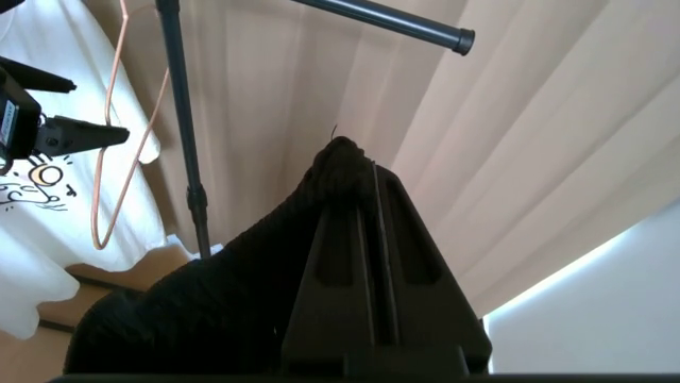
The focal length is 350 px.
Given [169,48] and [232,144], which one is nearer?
[169,48]

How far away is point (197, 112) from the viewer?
82.3 centimetres

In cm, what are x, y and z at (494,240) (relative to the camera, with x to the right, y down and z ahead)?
(46.5, 14.8, 101.6)

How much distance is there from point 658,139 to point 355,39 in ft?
2.00

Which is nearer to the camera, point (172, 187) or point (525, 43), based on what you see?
point (525, 43)

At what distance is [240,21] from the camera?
61.1cm

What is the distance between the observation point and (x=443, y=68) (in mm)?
629

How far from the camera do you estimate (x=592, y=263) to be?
95.5cm

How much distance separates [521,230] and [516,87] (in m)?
0.47

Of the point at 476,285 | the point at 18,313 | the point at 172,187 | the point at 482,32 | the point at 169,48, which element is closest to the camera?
the point at 169,48

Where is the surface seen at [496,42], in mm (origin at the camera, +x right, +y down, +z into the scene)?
(268, -248, 577)

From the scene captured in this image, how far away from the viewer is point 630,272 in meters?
0.84

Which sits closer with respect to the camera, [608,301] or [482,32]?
[482,32]

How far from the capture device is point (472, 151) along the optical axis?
76.7cm

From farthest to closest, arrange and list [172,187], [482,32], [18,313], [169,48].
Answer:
[172,187], [18,313], [482,32], [169,48]

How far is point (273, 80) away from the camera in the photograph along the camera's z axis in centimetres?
71.8

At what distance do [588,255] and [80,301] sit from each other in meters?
1.63

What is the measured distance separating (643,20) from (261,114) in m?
0.70

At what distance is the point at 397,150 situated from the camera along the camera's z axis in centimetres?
80.0

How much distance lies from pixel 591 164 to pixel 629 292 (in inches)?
14.13

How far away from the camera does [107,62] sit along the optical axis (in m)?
0.58

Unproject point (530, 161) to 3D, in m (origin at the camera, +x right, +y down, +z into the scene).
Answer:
(0.427, -0.065, 0.759)

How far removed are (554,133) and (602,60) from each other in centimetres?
15.9
